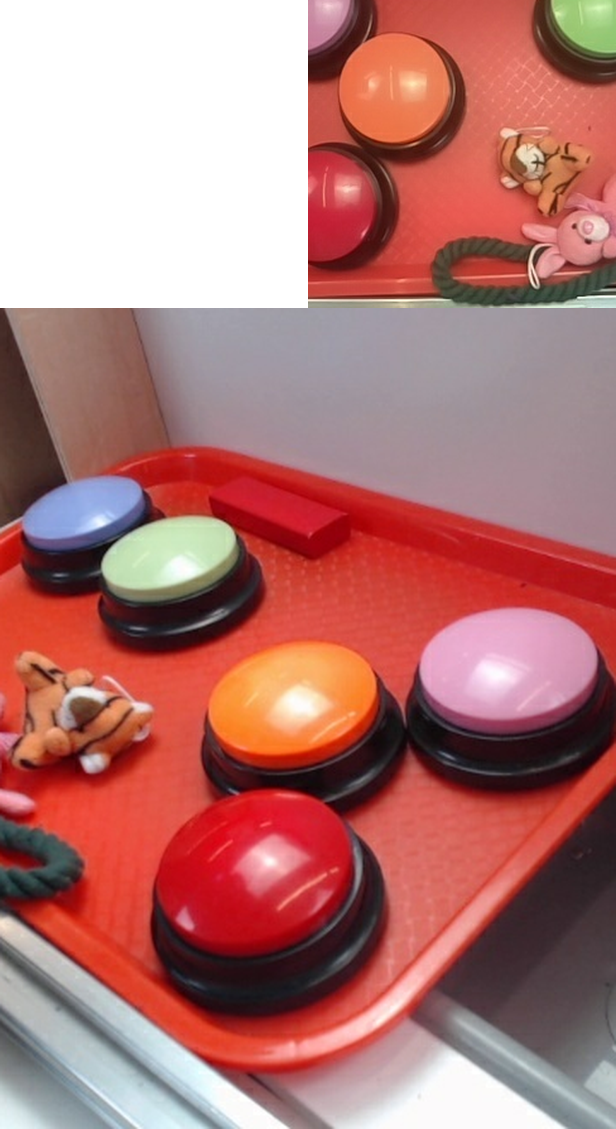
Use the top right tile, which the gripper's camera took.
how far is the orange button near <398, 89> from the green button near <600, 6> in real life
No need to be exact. approx. 0.14 metres
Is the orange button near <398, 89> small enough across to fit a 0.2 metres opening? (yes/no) yes
